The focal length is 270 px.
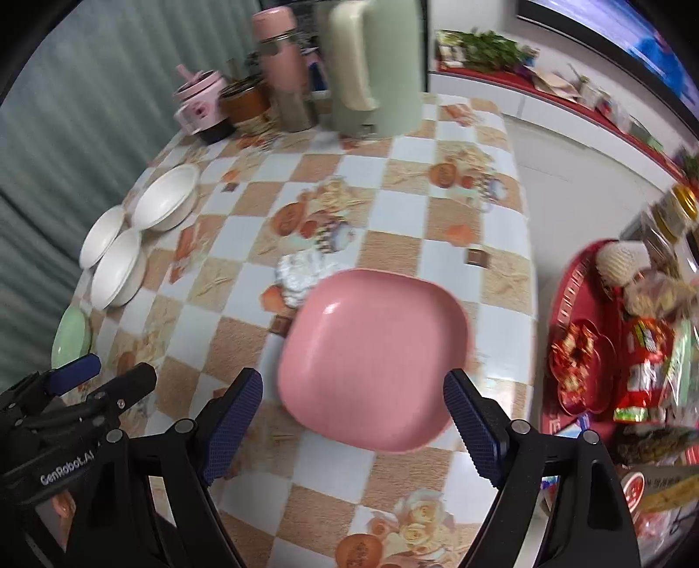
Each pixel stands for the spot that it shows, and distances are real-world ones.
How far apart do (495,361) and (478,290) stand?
68mm

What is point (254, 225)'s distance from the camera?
310 mm

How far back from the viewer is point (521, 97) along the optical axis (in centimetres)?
97.4

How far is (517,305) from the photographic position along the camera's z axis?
22.3 cm

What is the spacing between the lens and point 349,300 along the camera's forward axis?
24.1cm

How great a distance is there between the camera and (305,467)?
19.8cm

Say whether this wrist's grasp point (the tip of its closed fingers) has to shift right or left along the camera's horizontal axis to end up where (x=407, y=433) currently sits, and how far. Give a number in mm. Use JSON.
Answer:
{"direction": "right", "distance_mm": 43}

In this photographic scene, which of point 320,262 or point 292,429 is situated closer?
point 292,429

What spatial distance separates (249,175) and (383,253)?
0.249 meters

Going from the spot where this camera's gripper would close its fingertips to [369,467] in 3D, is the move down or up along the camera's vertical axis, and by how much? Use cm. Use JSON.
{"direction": "down", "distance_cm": 10.3}

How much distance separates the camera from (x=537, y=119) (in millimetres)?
1056

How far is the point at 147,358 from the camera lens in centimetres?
25.6

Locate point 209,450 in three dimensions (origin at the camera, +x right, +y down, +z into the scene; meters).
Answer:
(-0.043, 0.045, 0.063)

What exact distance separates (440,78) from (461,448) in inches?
64.80

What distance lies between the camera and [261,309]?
263mm

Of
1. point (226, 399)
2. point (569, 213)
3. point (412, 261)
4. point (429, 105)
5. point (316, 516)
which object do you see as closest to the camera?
point (226, 399)

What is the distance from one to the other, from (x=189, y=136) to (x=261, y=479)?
26.87 inches

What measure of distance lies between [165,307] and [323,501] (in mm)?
284

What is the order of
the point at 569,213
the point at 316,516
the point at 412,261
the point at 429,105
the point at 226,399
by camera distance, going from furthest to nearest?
the point at 569,213 → the point at 429,105 → the point at 412,261 → the point at 316,516 → the point at 226,399

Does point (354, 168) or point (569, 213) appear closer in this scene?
point (354, 168)

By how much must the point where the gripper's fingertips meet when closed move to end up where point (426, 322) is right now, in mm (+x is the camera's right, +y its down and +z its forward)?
(62, -16, 96)

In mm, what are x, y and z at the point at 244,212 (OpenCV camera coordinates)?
(-143, -115, 324)

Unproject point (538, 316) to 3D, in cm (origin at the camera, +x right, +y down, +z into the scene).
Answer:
(40.4, 3.9, 48.3)

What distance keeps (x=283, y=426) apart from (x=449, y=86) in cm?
168.1

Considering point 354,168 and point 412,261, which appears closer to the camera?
point 412,261

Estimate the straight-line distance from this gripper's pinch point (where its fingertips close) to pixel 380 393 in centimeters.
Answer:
9.4

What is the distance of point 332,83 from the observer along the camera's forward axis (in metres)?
0.283
